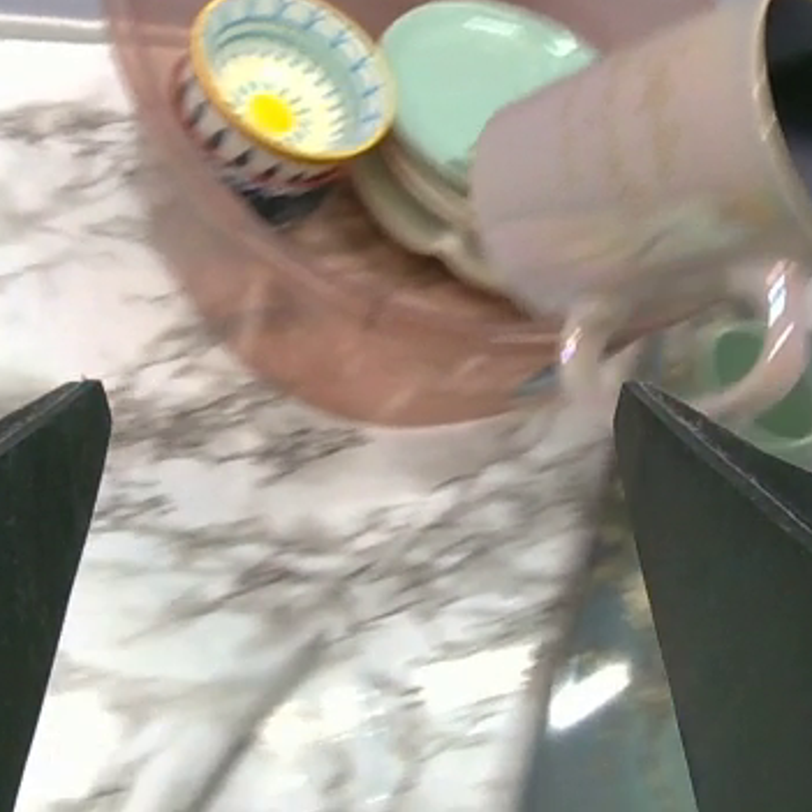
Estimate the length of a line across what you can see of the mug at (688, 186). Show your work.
Actual size ≈ 12.0 cm
Endpoints: (627, 44), (780, 399)
Size in pixels = sqrt((780 - 627)^2 + (399 - 44)^2) = 387 px
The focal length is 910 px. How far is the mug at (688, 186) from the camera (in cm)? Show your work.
Distance = focal length * actual size / size in pixels = 910 * 12.0 / 387 = 28.2 cm
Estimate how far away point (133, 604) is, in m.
0.453
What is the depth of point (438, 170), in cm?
57.7
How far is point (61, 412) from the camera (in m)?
0.131
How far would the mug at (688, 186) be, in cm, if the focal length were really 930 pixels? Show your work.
Distance = focal length * actual size / size in pixels = 930 * 12.0 / 387 = 28.8 cm
